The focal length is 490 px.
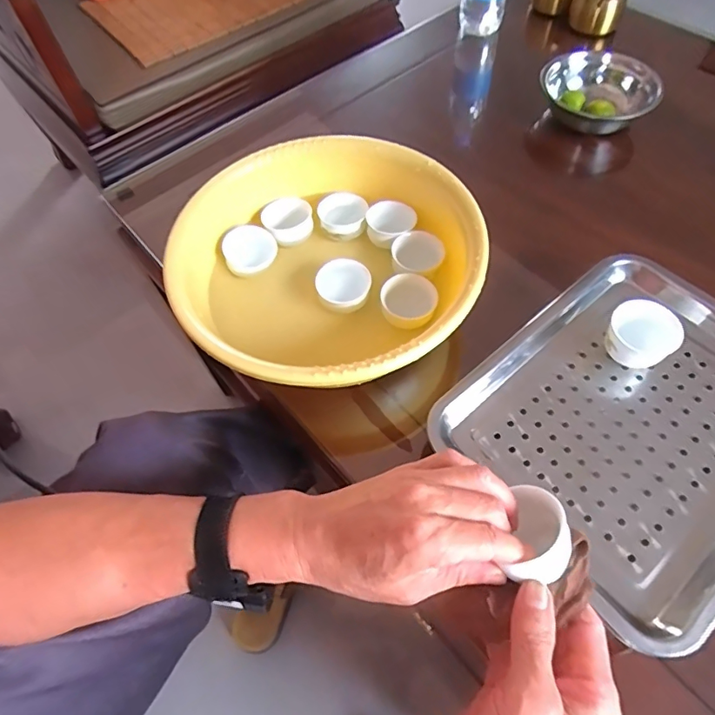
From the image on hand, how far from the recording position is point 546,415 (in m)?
0.427

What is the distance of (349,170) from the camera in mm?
536

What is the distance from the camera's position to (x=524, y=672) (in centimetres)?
26.1

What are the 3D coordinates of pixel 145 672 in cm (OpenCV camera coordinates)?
(-17.5, 26.1, 40.8)

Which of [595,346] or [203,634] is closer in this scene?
[595,346]

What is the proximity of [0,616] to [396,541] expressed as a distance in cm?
24.1

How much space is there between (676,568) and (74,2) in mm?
1494

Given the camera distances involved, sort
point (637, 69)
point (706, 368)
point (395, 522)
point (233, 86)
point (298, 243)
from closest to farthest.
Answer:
1. point (395, 522)
2. point (706, 368)
3. point (298, 243)
4. point (637, 69)
5. point (233, 86)

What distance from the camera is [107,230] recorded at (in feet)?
4.748

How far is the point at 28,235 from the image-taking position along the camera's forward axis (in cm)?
146.1

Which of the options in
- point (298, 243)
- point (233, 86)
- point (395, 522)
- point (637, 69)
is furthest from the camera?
point (233, 86)

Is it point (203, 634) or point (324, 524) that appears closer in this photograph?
point (324, 524)

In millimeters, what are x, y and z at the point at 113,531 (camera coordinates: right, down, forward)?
(-154, 109, 311)

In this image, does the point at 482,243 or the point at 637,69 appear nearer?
the point at 482,243

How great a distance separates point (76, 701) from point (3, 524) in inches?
6.46

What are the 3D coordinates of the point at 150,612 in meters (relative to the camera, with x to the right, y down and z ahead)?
(-0.154, 0.191, 0.369)

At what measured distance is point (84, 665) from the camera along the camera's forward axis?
1.185ft

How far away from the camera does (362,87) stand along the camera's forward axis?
724 mm

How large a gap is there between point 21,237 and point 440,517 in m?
1.629

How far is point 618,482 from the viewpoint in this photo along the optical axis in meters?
0.397

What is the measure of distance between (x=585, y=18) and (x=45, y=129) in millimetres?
1572

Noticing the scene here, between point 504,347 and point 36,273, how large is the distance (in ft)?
5.051

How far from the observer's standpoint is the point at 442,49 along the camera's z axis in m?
0.787
